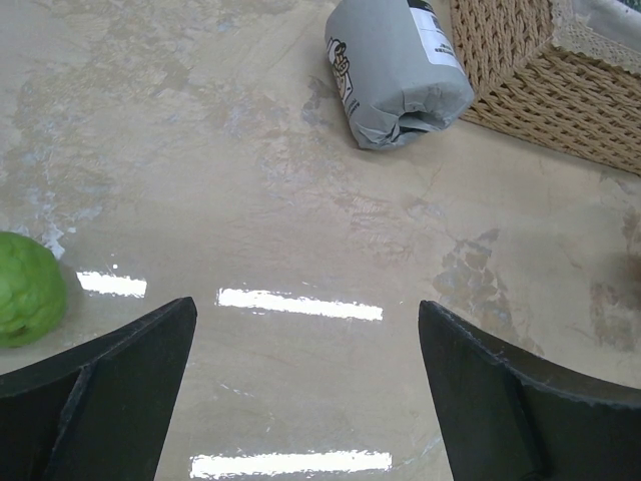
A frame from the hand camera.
Tell me the sideways offset of the grey paper towel roll relative to the end effector. Measure in inches. Reply in plain English. -> My estimate is 2.9 in right.
side-to-side offset of the wicker fruit basket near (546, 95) from fingertips
Measure in inches. Reply in plain English. -> Maybe 9.6 in right.
Forward distance along the tool axis, fingertips to the green fruit? Measure in inches. Reply in plain English. -> About 1.9 in along the axis.
How far ahead along the tool axis is the wicker fruit basket from the TCP? Measure in inches. Reply in plain English. -> Around 12.2 in to go.
7 in forward along the gripper axis — would that still leave it short of the grey paper towel roll? -> Yes
